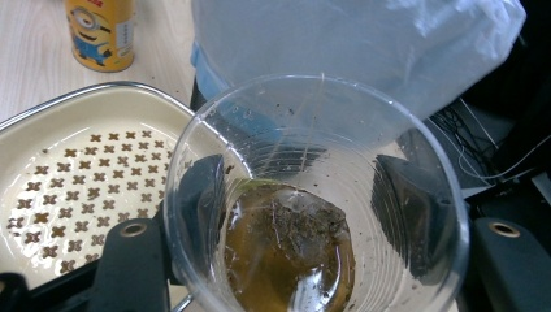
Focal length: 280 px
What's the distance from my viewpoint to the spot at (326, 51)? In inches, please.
Approximately 6.5 inches.

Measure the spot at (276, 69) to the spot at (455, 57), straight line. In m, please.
Somewhere around 0.106 meters.

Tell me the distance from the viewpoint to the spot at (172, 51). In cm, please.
Close to 41.5 centimeters.

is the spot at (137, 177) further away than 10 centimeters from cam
Yep.

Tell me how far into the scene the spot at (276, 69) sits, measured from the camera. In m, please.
It's 0.190 meters away.

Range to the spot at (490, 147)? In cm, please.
Around 199.6 centimeters.

